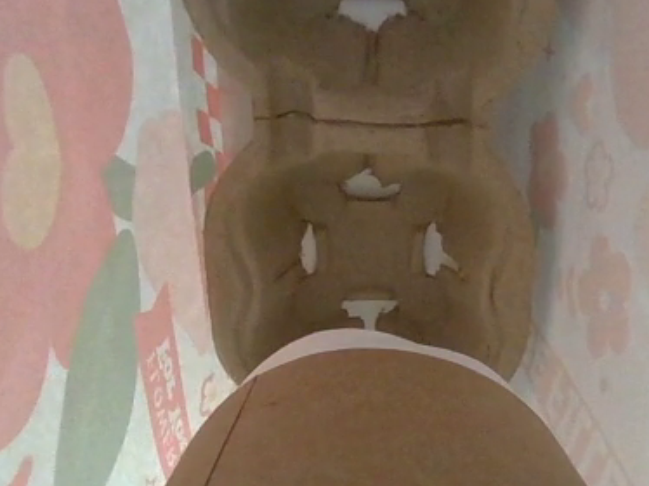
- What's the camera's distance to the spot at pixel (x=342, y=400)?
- The camera is 9.9cm from the spot at pixel (x=342, y=400).
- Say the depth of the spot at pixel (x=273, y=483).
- Maybe 8.3cm.
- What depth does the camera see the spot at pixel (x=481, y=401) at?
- Its depth is about 10.1cm.
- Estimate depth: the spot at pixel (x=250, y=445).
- I'd estimate 9.2cm.
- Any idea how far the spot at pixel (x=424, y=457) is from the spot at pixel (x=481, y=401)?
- 1.9cm or so.
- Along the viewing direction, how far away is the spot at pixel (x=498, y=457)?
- Somewhere near 8.8cm.
